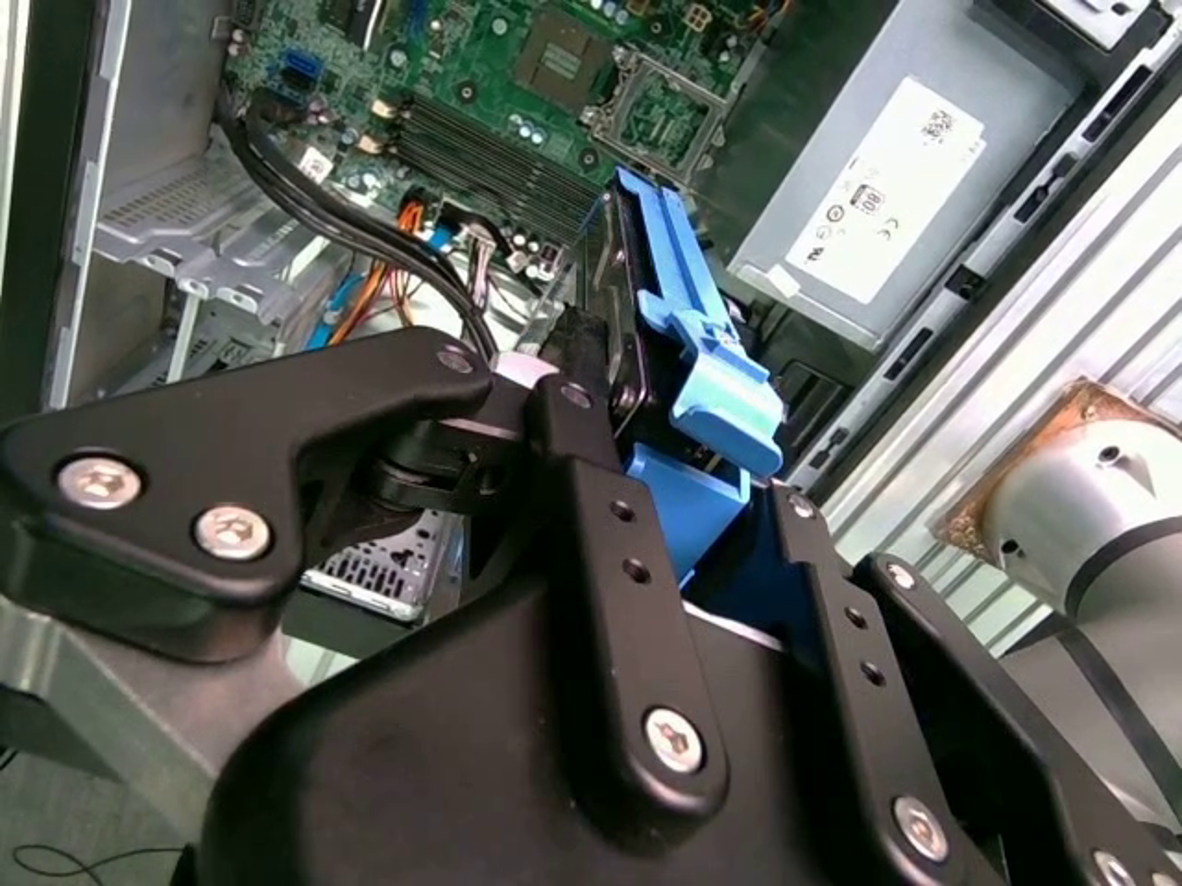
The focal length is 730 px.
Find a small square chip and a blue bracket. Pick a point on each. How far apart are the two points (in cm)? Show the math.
Small square chip: at (560, 65), depth ≈ 38.6 cm
Blue bracket: at (728, 407), depth ≈ 12.5 cm
Gap across the image ≈ 19.7 cm
Depth gap = 38.6 - 12.5 = 26.1 cm
Total distance = √(gap across the image² + depth gap²) = √(19.7² + 26.1²) = 32.7 cm
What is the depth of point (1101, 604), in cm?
45.8
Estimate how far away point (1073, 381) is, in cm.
50.3
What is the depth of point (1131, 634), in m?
0.442
